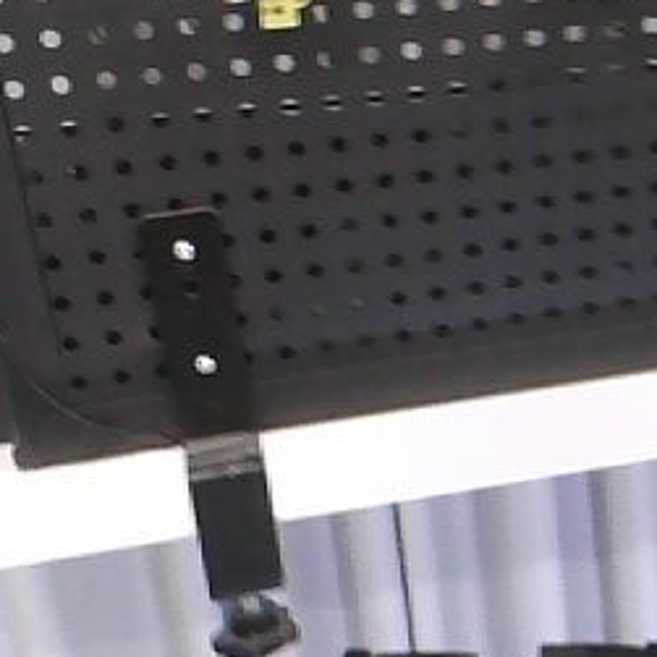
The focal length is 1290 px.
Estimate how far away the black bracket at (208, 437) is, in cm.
49.3
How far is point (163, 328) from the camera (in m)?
0.495
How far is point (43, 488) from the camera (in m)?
0.504
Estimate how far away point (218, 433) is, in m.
0.512
